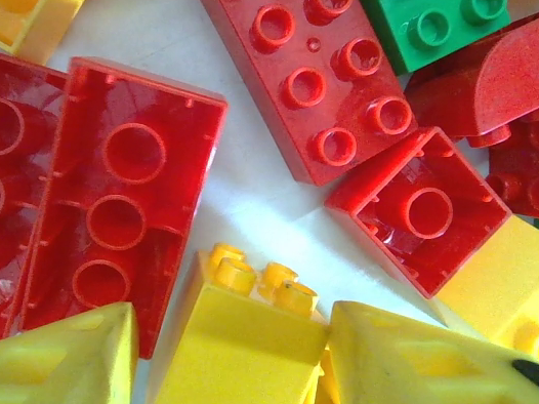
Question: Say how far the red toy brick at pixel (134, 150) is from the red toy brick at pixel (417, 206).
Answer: 0.073 m

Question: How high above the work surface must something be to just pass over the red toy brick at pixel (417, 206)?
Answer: 0.024 m

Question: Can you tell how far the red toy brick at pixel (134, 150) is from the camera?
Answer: 0.091 m

